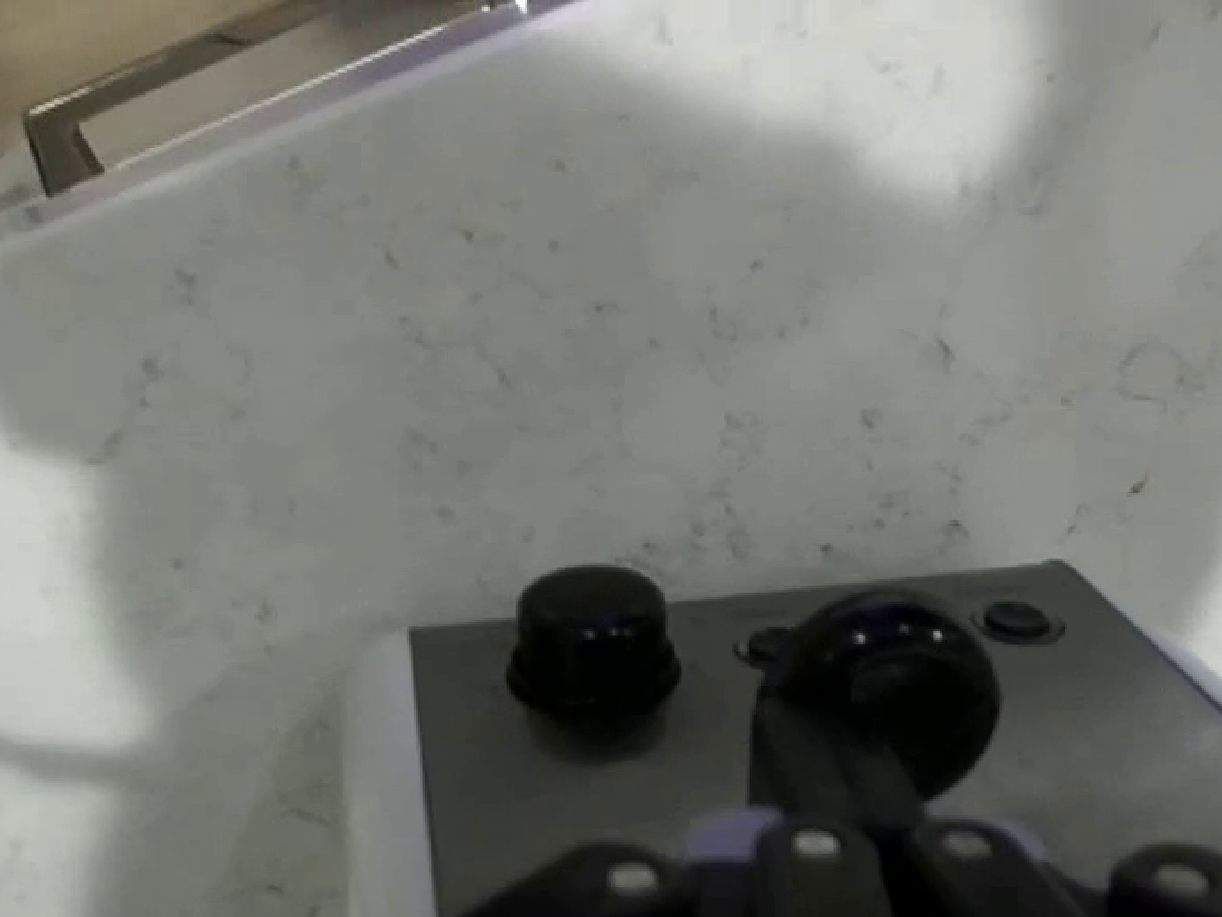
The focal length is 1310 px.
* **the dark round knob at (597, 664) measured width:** 2.5 cm
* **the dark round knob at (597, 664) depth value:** 20.9 cm
